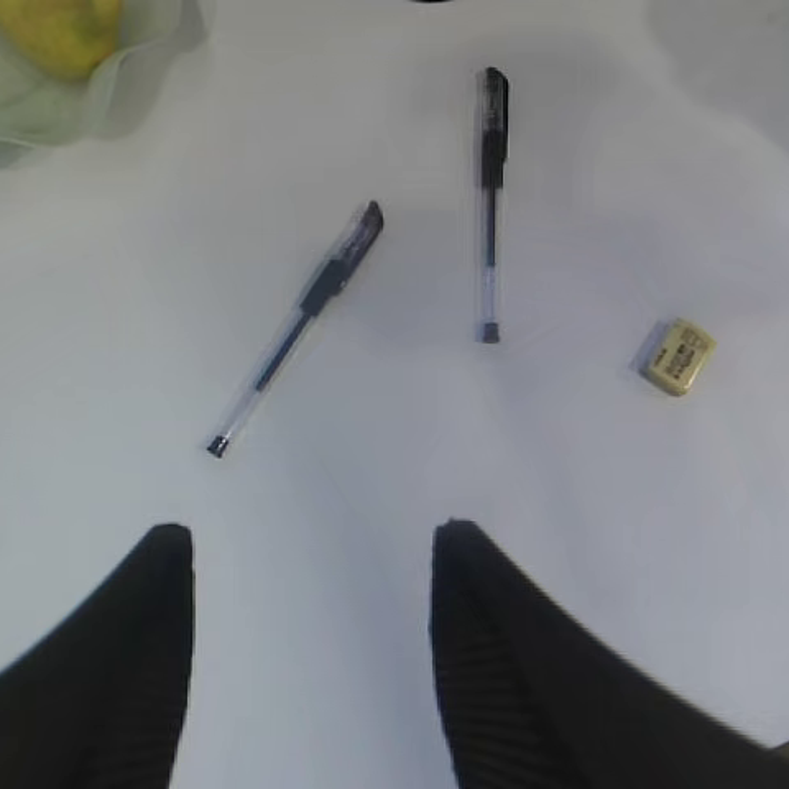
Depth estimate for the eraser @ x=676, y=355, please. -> Approximately 40cm
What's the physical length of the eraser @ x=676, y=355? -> Approximately 4cm
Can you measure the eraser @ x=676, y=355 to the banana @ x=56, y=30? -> Approximately 33cm
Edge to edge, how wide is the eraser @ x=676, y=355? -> Approximately 2cm
